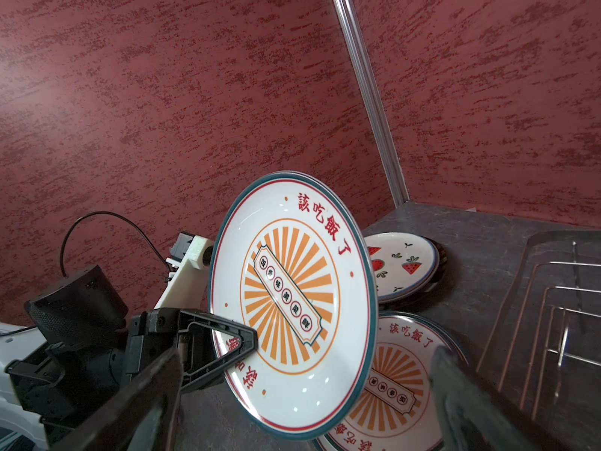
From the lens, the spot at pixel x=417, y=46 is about 543 mm away.
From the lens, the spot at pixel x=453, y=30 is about 463 mm away.
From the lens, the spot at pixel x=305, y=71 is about 664 mm away.
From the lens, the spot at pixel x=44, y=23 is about 479 mm away.
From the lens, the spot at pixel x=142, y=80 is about 548 mm away.
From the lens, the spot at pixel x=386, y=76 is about 655 mm away.
